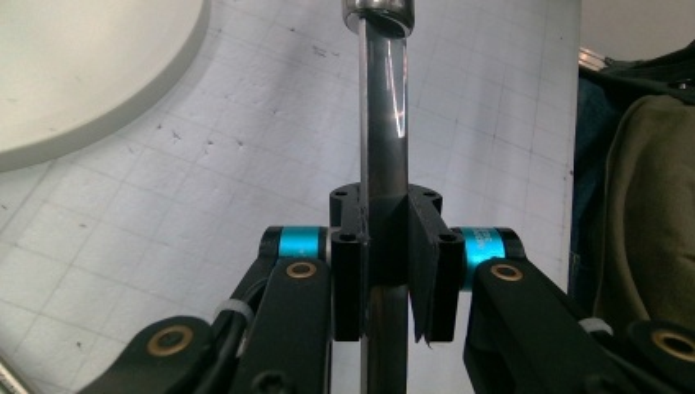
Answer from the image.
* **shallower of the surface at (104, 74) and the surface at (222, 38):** the surface at (104, 74)
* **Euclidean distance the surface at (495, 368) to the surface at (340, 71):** 17.3 cm
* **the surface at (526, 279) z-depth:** 6.9 cm
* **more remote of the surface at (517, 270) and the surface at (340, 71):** the surface at (340, 71)
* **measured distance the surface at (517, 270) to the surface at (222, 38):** 19.1 cm
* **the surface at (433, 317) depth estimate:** 7.8 cm
